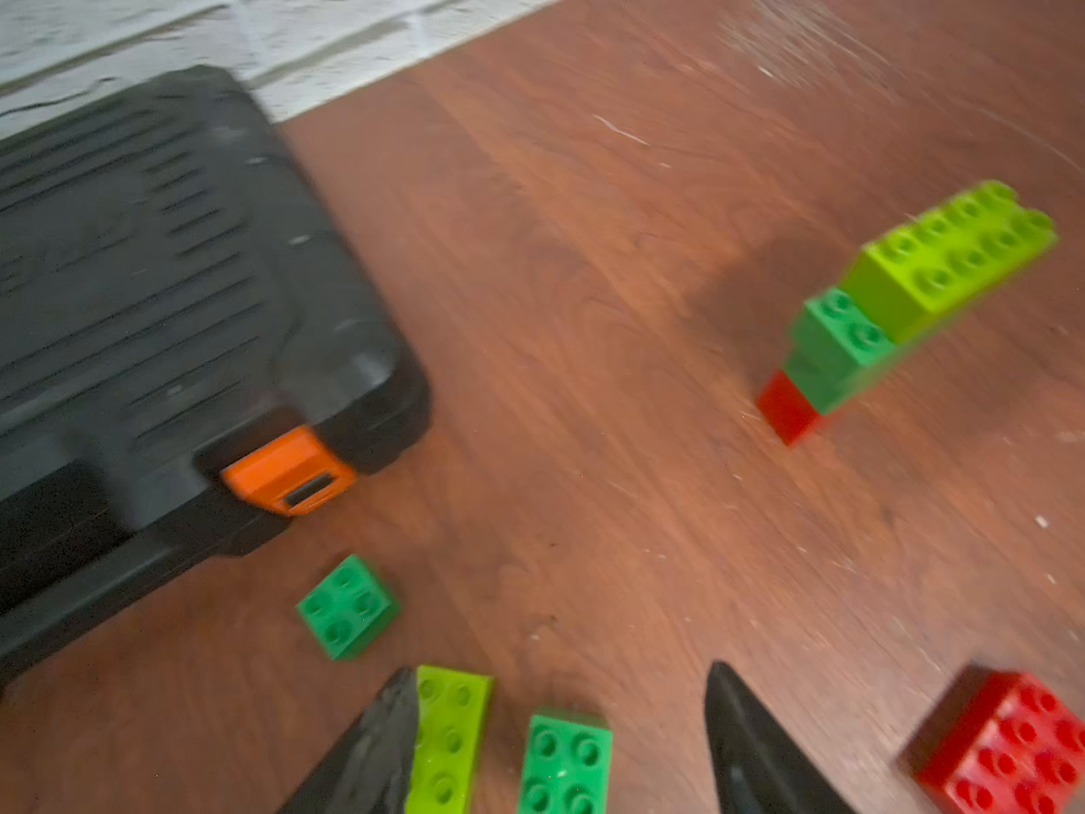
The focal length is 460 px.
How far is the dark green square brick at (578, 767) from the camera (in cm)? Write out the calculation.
Physical size ~ 3.2 cm
Edge pixels: (524, 762), (609, 771)
Size in pixels = sqrt((609 - 524)**2 + (771 - 762)**2) = 85 px
Depth = focal length * physical size / size in pixels = 460 * 3.2 / 85 = 17.3 cm
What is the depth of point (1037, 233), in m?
0.172
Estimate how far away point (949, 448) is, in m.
0.256
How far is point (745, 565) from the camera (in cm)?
23.6
